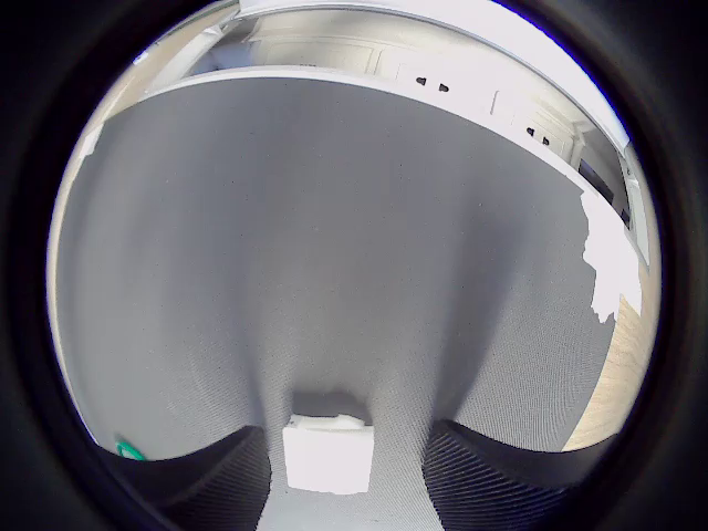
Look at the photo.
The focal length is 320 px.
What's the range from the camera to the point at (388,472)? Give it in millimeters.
Somewhere near 76 millimeters.
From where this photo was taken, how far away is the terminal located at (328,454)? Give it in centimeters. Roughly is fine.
7 centimeters.
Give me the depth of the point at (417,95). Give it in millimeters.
Close to 78 millimeters.
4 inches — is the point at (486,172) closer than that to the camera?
yes
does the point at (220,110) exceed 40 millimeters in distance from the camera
yes
